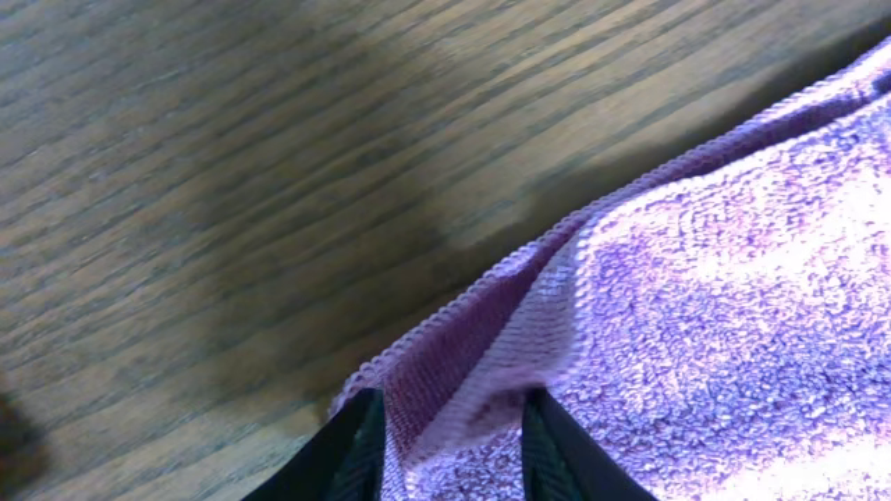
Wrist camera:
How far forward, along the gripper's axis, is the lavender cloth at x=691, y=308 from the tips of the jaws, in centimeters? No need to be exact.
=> Around 3 cm to go.
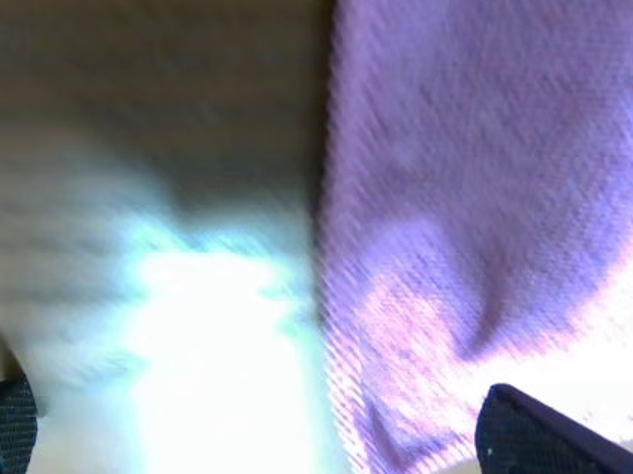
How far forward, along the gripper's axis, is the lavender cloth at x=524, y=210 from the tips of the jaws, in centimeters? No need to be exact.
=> Around 1 cm to go.
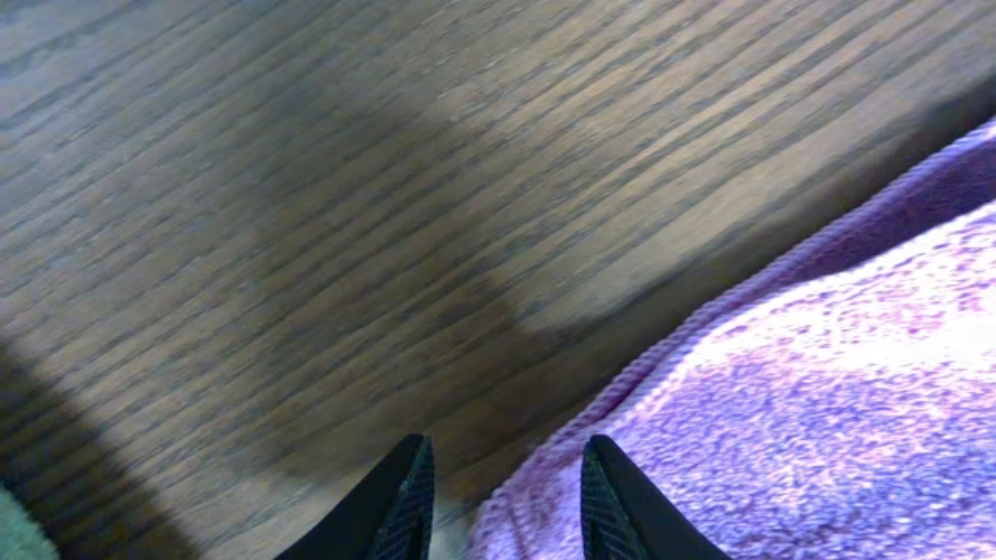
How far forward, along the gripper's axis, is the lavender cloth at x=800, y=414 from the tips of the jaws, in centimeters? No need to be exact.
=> Around 2 cm to go.
